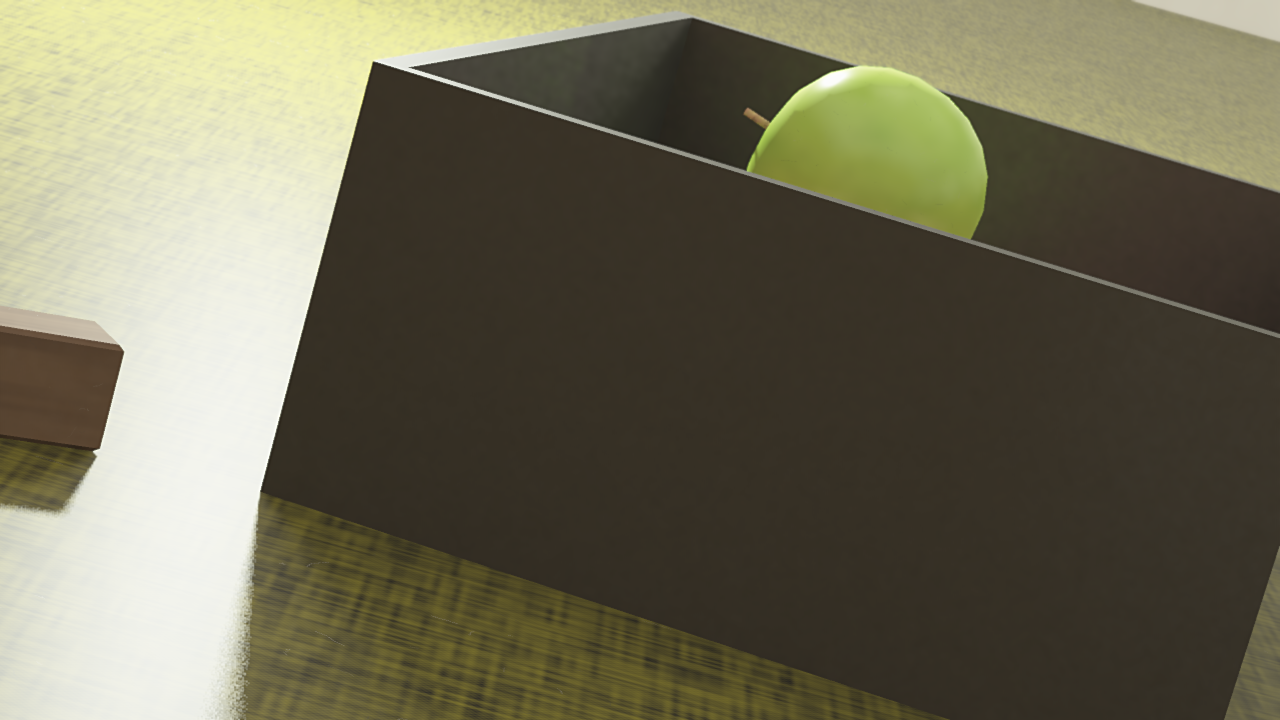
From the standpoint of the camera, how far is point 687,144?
1.30 metres

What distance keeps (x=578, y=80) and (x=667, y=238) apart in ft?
0.75

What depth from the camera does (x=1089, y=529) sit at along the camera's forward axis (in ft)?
2.97

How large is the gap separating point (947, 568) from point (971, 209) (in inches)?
10.20

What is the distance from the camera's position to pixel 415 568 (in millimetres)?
921

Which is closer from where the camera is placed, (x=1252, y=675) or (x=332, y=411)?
(x=332, y=411)

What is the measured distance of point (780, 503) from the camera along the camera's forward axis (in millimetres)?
923

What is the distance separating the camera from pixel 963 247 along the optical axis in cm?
90.4

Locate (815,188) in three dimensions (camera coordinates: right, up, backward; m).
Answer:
(0.056, 0.055, -1.135)

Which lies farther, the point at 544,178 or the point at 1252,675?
the point at 1252,675

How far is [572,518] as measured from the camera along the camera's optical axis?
93.6 centimetres

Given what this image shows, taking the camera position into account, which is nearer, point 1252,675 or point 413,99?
point 413,99

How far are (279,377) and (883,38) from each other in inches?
71.71

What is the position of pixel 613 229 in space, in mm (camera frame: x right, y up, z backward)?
(-7, 34, -923)

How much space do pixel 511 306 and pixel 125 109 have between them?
608 mm

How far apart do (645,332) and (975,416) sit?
0.09m

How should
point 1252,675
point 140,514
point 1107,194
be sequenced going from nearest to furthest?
point 140,514 < point 1252,675 < point 1107,194

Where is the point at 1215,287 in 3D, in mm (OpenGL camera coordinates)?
(204, 26, -1261)

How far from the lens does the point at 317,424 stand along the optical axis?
94.8 cm

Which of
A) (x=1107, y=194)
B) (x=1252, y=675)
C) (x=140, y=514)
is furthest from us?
(x=1107, y=194)

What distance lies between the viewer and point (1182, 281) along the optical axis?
1.26 metres

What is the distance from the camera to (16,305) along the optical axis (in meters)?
1.09

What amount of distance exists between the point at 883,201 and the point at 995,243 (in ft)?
0.51
